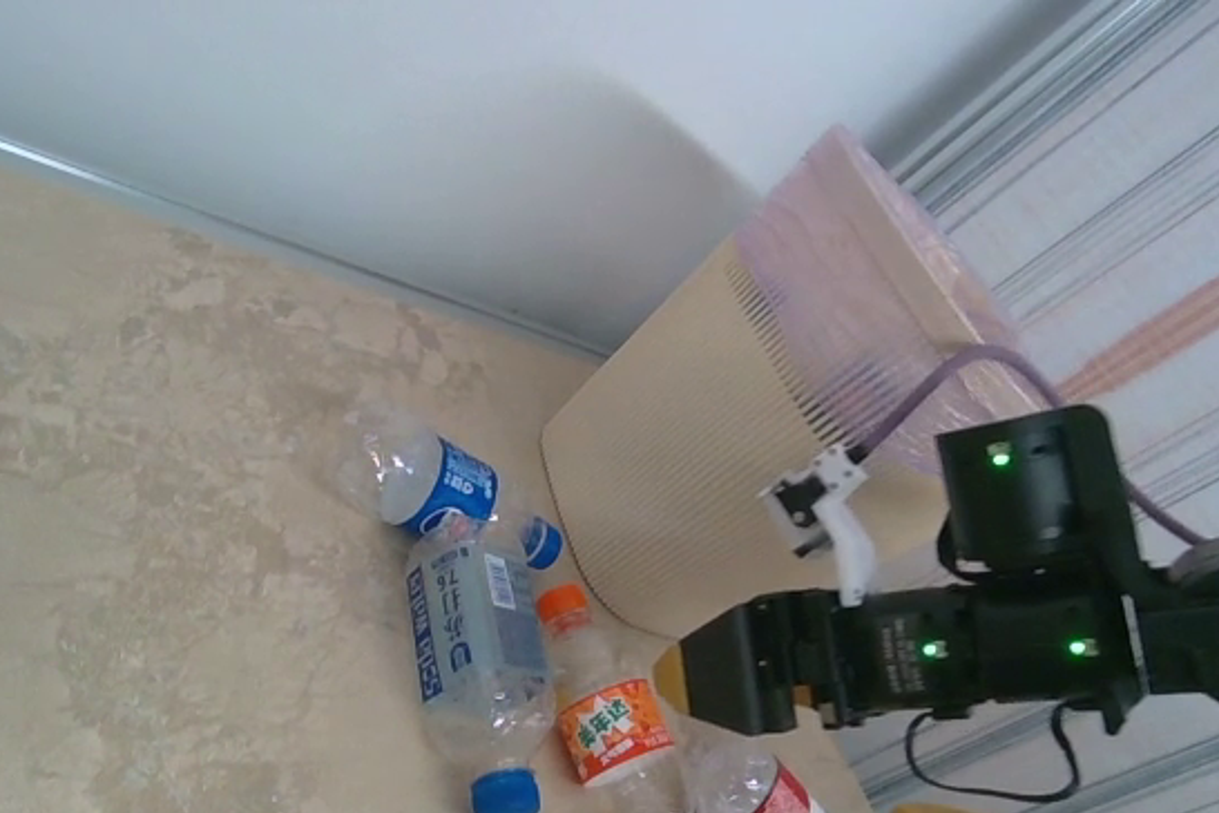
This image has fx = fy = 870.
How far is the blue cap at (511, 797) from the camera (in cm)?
41.6
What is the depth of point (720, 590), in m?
0.609
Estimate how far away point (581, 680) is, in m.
0.527
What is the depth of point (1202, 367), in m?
0.687
